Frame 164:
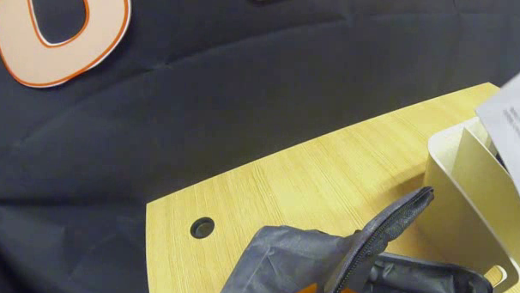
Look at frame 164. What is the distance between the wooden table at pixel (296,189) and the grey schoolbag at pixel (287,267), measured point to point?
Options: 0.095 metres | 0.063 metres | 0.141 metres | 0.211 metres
0.211 metres
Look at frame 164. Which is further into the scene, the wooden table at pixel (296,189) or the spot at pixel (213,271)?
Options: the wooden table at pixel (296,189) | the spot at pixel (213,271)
the wooden table at pixel (296,189)
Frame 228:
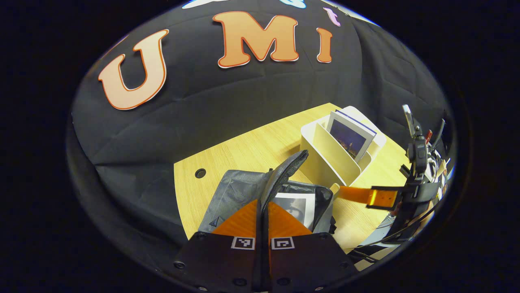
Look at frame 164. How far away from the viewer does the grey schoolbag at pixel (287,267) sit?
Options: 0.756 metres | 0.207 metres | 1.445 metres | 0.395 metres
0.395 metres
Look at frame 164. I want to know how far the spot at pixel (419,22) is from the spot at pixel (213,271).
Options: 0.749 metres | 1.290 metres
0.749 metres
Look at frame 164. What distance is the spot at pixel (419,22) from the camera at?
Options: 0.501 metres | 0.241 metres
0.501 metres
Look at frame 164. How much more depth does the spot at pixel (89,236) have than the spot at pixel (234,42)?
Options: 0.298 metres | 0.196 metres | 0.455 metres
0.196 metres
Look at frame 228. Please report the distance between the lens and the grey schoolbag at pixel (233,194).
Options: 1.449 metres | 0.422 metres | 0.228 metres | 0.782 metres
0.422 metres
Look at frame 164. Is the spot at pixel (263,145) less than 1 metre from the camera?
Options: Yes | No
Yes
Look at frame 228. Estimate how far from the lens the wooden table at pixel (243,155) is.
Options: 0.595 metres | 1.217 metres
0.595 metres
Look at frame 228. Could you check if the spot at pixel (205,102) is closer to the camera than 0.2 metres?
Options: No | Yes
No
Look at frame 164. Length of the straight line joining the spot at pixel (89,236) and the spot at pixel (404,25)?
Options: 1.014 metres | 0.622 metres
1.014 metres
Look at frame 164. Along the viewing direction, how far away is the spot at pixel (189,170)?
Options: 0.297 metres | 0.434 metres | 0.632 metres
0.632 metres
